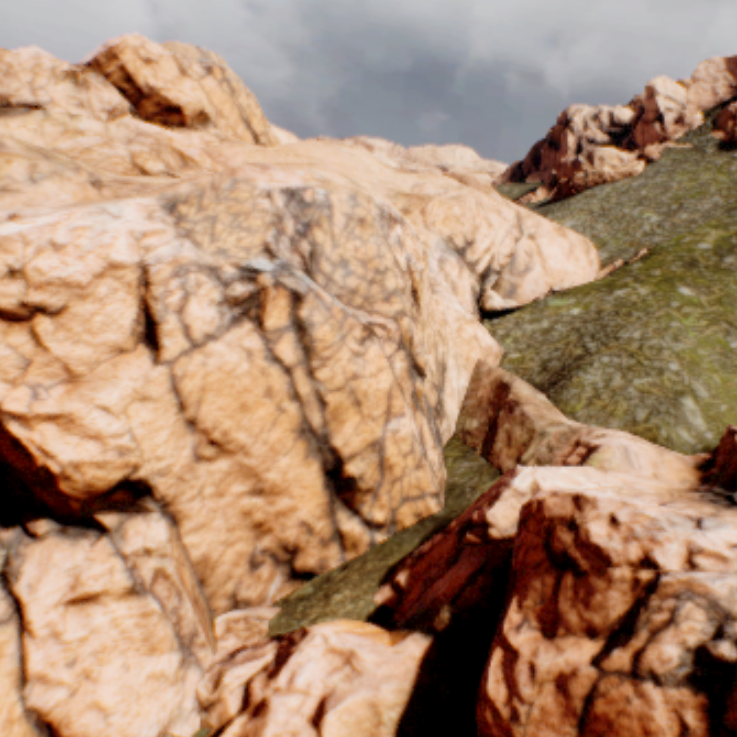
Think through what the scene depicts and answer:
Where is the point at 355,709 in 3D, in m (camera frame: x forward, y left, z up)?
(20.43, 0.19, -9.47)

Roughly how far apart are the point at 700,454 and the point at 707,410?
3875 mm

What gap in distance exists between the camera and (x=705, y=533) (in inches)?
677

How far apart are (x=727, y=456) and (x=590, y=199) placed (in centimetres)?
5513

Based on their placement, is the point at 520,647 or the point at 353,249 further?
the point at 353,249

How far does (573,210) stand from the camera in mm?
75039

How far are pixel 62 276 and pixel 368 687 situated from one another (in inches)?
605

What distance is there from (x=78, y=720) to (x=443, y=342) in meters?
22.3

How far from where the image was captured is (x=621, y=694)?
15225mm

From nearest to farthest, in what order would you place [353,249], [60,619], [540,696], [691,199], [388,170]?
[540,696] → [60,619] → [353,249] → [388,170] → [691,199]

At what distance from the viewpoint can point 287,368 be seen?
26.1 meters

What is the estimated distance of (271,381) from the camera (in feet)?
84.3

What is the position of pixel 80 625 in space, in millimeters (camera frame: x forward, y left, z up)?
(22165, 8007, -7310)

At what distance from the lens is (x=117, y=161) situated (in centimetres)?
3633

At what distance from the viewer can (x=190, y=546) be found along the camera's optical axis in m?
24.7

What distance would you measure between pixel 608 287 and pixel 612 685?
34.4 m

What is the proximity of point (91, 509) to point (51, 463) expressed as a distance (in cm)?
199

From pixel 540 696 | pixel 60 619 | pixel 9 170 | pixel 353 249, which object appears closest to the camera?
pixel 540 696

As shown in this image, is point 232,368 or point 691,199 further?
point 691,199

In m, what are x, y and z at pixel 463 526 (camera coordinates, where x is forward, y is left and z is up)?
(24.52, -3.44, -5.45)

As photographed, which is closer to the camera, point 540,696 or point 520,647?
point 540,696

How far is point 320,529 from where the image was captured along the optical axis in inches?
1096

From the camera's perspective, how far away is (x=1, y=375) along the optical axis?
73.9 feet
